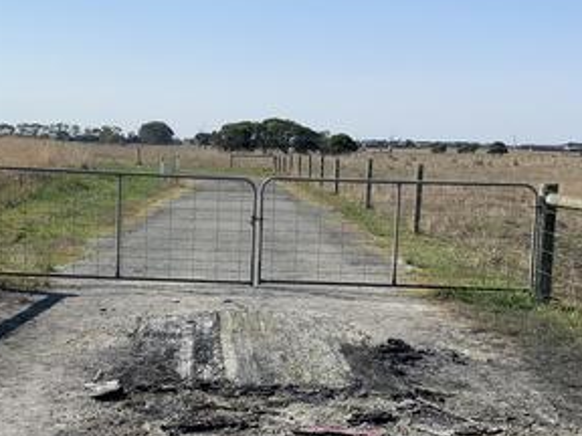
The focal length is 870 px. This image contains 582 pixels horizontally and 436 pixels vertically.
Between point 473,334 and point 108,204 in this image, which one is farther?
point 108,204

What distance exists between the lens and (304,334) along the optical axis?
7.55m

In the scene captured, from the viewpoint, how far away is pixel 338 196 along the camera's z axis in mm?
28554

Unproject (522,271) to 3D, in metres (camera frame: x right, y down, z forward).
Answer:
(3.16, 0.73, 12.13)

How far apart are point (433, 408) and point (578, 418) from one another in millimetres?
908

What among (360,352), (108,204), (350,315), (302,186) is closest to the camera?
(360,352)

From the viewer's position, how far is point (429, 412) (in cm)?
564

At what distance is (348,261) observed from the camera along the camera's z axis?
42.3 feet

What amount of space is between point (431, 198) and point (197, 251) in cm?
1537

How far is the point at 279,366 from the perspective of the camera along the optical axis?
6436mm

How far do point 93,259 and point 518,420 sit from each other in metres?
7.98

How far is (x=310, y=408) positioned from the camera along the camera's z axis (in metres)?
5.54

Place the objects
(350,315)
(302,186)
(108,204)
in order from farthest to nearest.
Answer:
(302,186) → (108,204) → (350,315)

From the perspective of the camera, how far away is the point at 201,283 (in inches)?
403

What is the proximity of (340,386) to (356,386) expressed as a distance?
0.39ft

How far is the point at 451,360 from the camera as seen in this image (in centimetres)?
712

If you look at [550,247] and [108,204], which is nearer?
[550,247]

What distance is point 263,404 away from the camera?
558cm

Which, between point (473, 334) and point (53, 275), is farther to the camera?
point (53, 275)

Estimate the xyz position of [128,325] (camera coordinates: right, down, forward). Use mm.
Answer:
(-1453, 962, 7778)

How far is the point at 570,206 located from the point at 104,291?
16.6 feet

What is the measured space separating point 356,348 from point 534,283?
3.48m

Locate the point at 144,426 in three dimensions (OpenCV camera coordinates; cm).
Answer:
(-85, 121, 510)
